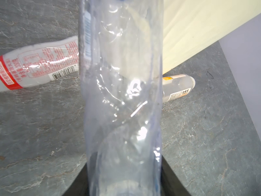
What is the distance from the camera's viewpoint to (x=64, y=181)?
165 mm

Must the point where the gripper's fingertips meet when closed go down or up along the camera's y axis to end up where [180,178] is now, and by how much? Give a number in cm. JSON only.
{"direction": "down", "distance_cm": 12.3}

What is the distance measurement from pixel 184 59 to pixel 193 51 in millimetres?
22

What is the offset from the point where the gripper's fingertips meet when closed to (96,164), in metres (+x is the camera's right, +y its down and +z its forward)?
(-0.010, -0.020, -0.042)

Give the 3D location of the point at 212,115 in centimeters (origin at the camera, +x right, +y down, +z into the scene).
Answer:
(28.5, 5.7, 40.3)

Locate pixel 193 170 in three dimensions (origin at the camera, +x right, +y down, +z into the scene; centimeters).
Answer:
(15.7, 17.0, 28.9)

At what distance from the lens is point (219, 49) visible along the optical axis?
25.10 inches

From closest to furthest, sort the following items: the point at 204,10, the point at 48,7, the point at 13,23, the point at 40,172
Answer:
the point at 204,10 < the point at 40,172 < the point at 13,23 < the point at 48,7

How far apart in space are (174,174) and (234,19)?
17.2 centimetres

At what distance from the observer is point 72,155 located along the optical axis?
0.179 m

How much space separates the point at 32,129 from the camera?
0.164 m

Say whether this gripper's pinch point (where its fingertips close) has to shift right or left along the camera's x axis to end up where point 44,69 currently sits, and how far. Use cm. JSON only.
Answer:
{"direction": "left", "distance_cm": 12.1}

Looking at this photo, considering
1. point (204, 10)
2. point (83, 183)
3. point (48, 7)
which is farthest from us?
point (48, 7)

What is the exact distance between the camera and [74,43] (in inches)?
6.78

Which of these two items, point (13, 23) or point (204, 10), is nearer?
point (204, 10)

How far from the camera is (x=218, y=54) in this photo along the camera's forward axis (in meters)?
0.616

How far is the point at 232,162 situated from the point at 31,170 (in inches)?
20.65

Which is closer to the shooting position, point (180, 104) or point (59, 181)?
point (59, 181)

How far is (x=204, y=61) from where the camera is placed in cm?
50.8

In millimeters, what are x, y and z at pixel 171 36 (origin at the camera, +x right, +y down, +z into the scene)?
(57, -82, 159)

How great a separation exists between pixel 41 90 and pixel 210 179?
445 mm

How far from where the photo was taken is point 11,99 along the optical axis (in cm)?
16.2

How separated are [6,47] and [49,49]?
100 millimetres

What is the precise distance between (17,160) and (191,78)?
39.3cm

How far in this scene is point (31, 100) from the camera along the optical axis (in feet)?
0.570

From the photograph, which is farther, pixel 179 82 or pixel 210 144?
pixel 210 144

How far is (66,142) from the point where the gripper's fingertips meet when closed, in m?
0.135
